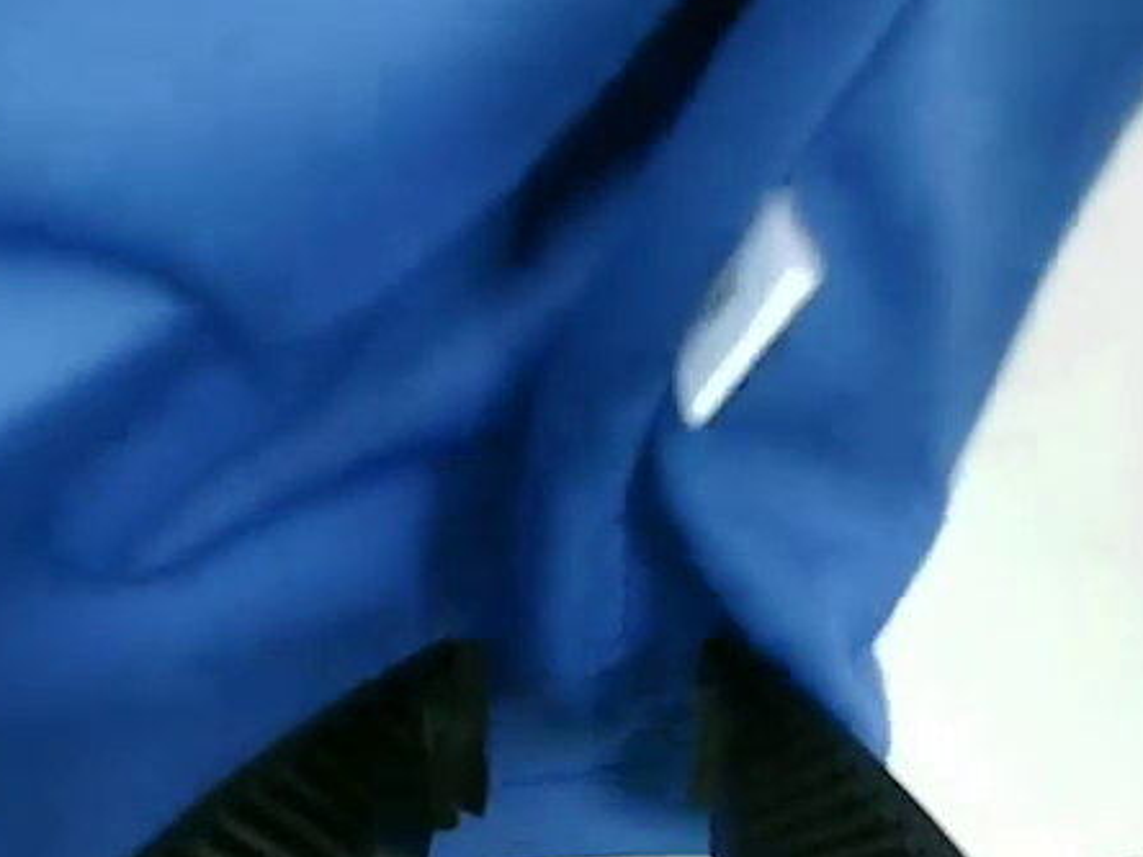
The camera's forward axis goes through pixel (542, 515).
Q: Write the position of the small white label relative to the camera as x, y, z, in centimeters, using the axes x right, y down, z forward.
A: (2.2, -2.1, 12.3)
